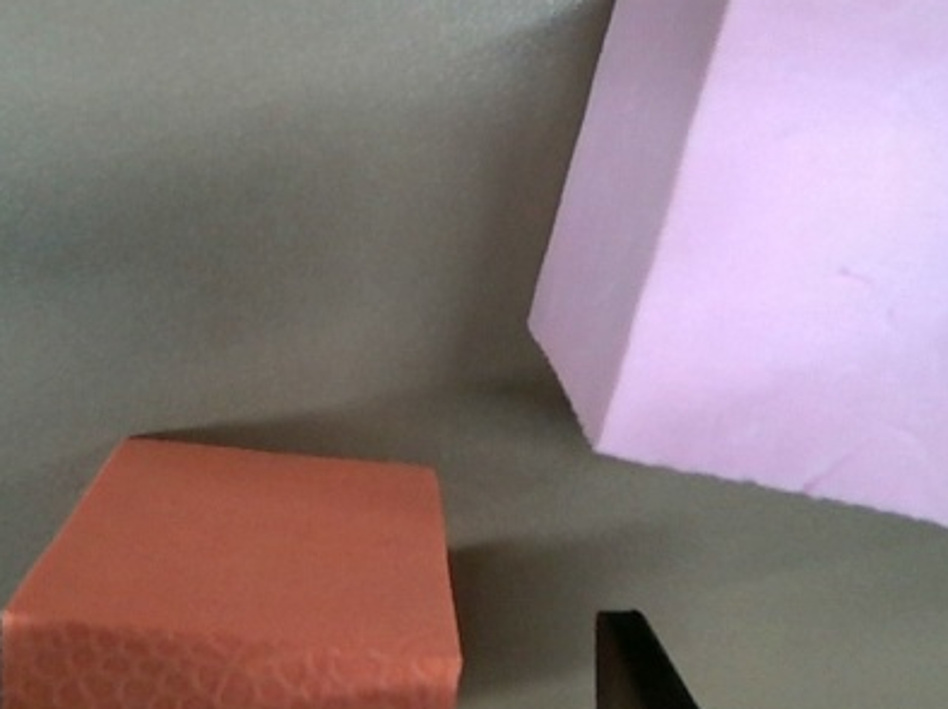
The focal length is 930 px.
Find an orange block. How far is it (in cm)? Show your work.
Location: (232, 650)
Endpoints: (1, 650), (458, 650)
Size in pixels = 458 - 1 = 457 px
Actual size ≈ 5.7 cm
Distance = focal length × actual size / size in pixels = 930 × 5.7 / 457 = 11.6 cm
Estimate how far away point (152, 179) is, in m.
0.165
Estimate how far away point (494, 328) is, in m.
0.171
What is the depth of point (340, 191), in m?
0.165
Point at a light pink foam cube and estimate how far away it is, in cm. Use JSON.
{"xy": [848, 270], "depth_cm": 10.6}
